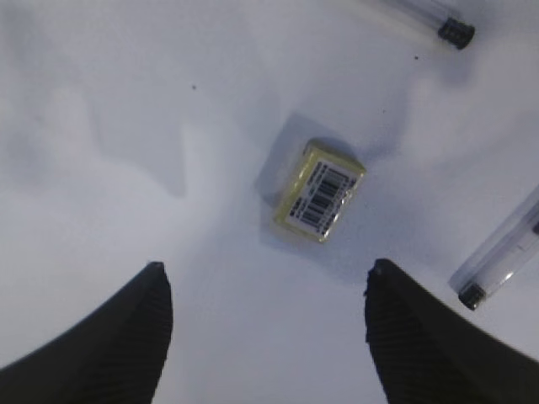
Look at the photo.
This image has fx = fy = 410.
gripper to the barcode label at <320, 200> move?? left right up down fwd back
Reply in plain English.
To touch the barcode label at <320, 200>, the robot must shift its gripper 20 millimeters to the right, 7 millimeters up and 33 millimeters forward.
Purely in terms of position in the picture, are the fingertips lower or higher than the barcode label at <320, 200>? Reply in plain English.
The fingertips are lower in the picture.
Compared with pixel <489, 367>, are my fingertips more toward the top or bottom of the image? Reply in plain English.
The fingertips are closer to the top edge than pixel <489, 367>.
